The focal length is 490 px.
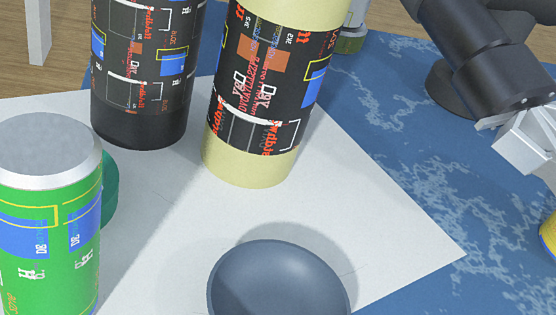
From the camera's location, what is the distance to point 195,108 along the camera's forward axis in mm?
500

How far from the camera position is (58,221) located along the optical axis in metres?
0.225

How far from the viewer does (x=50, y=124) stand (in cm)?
23.4

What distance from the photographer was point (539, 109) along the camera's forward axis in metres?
0.407

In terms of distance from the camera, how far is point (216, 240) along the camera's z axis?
37.8 centimetres

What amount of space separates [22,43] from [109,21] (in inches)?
80.47

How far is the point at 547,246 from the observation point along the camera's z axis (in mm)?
462

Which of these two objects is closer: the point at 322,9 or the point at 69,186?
the point at 69,186

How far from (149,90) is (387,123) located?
29.4 centimetres

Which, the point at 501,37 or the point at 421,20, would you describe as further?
the point at 421,20

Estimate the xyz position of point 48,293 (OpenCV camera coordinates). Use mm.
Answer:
(-120, 71, 256)

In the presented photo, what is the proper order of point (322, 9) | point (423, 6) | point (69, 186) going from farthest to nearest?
1. point (423, 6)
2. point (322, 9)
3. point (69, 186)

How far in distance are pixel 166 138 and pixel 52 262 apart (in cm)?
20.8

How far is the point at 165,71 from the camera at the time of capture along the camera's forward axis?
38.7 cm

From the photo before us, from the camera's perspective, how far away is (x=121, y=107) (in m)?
0.402

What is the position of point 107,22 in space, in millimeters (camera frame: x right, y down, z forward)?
(-126, -100, 361)

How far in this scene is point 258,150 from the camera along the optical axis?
0.403m

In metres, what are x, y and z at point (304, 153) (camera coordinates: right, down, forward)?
(0.027, -0.004, 0.490)

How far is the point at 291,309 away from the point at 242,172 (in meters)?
0.126

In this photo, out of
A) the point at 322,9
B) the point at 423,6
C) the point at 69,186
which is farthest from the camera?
the point at 423,6

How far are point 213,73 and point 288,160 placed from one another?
185 millimetres

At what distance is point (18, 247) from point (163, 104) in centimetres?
20.0

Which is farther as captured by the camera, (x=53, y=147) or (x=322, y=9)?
(x=322, y=9)
